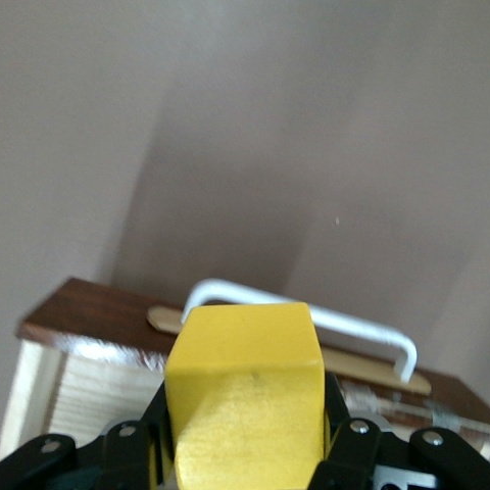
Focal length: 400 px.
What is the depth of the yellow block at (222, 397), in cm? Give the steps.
True size ≈ 4.9 cm
Edges: (166, 397), (324, 397)
Size in the image = 324 - 166 = 158 px
Depth = focal length * true size / size in the image = 400 * 4.9 / 158 = 12.4 cm
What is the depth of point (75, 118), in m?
0.335
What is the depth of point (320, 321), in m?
0.262
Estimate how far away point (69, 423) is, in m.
0.279
